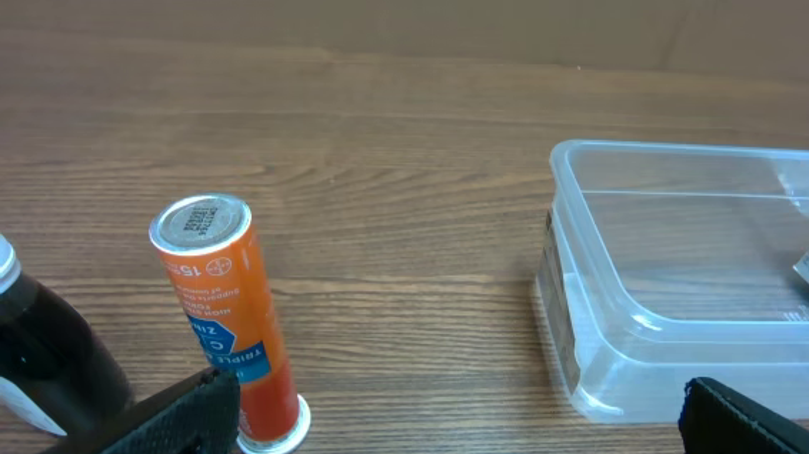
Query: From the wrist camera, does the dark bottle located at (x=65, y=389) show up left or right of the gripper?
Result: That's left.
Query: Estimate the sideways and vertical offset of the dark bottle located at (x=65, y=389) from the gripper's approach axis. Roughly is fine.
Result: Go 0.15 metres to the left and 0.06 metres down.
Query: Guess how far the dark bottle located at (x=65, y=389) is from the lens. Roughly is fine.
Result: Estimated at 0.18 metres.
